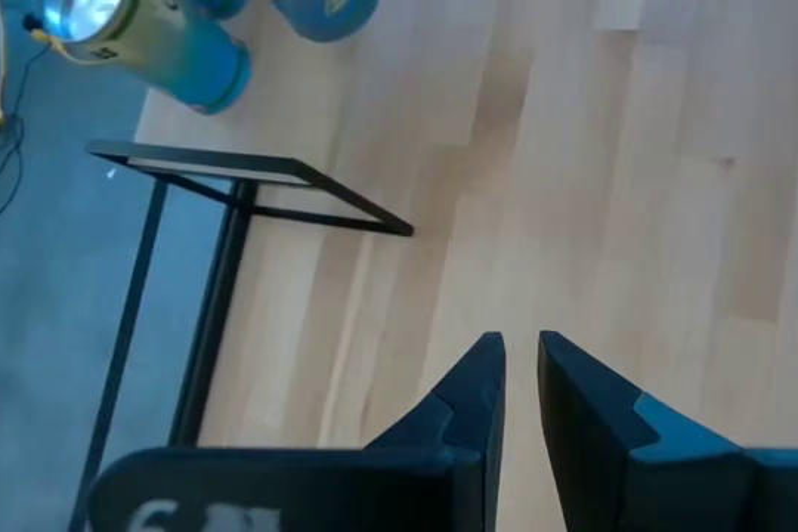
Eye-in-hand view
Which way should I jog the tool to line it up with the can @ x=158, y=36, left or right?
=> left
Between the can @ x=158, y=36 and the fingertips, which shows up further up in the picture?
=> the can @ x=158, y=36
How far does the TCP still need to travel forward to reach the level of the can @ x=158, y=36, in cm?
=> 24.1
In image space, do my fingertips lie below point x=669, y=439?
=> no
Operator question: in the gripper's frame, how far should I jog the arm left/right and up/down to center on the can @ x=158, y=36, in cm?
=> 21.3 to the left, then 9.4 up
